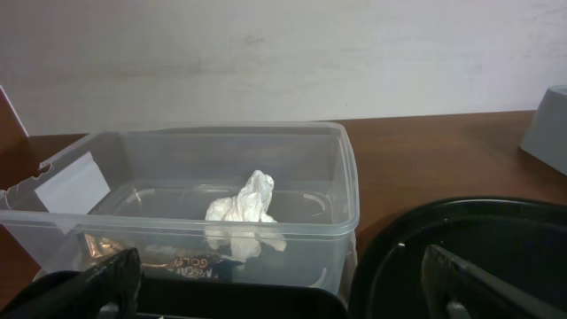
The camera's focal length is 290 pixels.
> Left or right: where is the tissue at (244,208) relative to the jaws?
The tissue at (244,208)? left.
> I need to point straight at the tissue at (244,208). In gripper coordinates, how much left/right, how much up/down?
It's 4.4 centimetres left and 11.5 centimetres down.
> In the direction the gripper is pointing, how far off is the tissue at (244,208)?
The tissue at (244,208): 19.0 centimetres.
